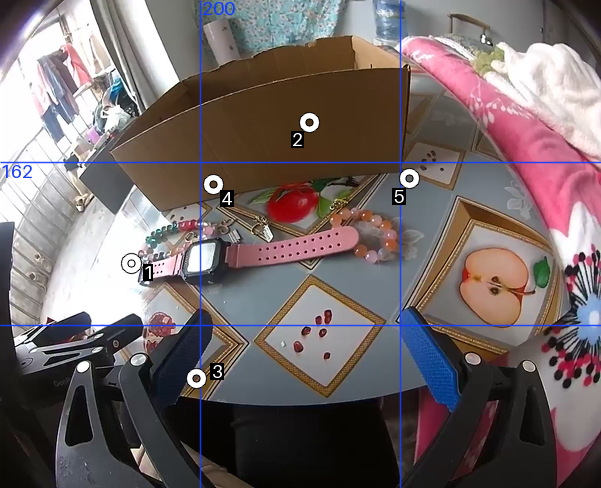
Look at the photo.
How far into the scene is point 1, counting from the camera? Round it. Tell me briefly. Depth: 22 cm.
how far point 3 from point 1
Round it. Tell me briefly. Best guess: 17 cm.
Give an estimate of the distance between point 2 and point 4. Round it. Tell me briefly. The distance is about 12 cm.
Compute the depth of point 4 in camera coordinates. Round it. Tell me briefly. It's about 22 cm away.
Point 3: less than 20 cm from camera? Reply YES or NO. YES
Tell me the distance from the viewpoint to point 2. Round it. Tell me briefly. 16 cm or so.
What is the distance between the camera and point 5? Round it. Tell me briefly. Its depth is about 20 cm.
